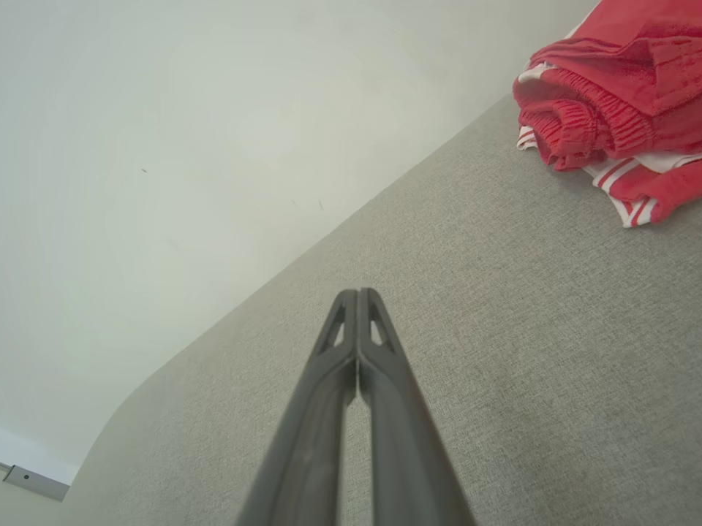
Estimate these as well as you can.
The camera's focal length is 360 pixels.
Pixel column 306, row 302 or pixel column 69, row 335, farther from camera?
pixel column 69, row 335
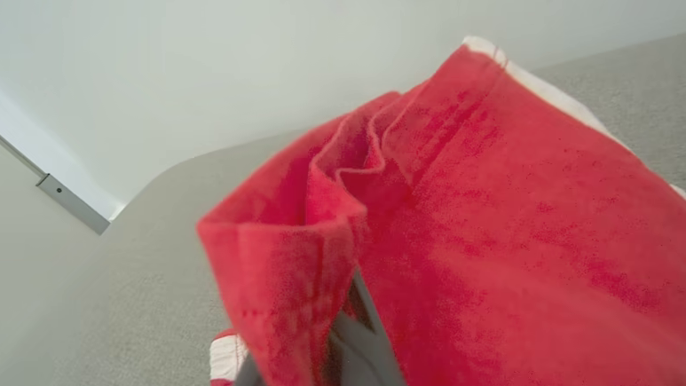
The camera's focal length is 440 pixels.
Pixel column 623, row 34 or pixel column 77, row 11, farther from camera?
pixel column 77, row 11
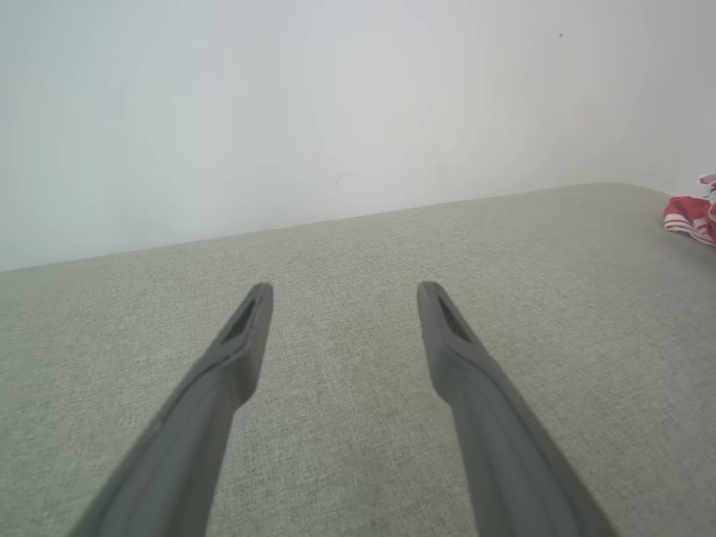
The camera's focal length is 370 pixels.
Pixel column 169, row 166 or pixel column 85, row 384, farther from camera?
pixel column 169, row 166
